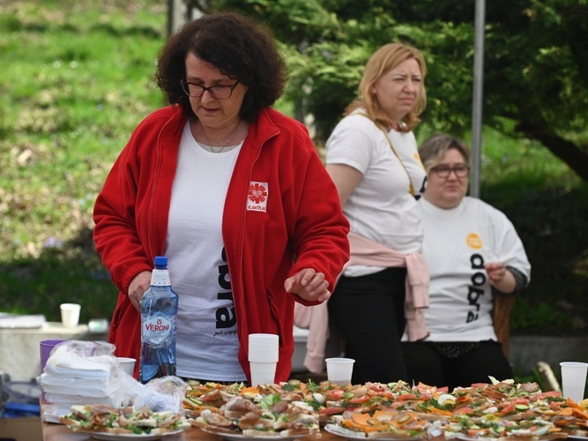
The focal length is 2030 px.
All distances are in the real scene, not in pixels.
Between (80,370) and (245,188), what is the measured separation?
106 centimetres

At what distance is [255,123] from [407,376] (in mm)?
3037

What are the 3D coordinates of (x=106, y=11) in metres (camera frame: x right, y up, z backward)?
(-2.54, 2.83, -27.48)

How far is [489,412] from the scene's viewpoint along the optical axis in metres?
4.73

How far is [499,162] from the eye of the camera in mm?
17664

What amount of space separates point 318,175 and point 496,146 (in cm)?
1300

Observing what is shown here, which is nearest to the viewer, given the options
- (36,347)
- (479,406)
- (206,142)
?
(479,406)

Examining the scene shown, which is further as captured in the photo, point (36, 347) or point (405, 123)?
point (36, 347)

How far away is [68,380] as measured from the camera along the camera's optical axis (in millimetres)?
4670

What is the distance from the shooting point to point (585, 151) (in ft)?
47.8

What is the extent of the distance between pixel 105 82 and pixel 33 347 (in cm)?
998

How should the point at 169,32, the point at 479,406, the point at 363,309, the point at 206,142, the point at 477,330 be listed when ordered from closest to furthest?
the point at 479,406 → the point at 206,142 → the point at 363,309 → the point at 477,330 → the point at 169,32

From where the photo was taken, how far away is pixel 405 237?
7905mm

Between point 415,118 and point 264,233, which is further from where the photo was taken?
point 415,118

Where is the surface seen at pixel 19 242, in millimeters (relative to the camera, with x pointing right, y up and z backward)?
(-2063, -169, -15260)

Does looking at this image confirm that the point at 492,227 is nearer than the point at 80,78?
Yes

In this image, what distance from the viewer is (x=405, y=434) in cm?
434

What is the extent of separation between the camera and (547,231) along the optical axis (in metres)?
14.7

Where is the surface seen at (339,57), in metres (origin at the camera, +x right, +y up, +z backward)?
(0.24, 0.86, -10.75)

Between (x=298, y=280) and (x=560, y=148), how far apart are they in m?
7.58

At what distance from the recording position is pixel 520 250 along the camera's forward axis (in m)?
9.53

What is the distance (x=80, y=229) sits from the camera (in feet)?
51.4

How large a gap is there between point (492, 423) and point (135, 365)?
136 cm
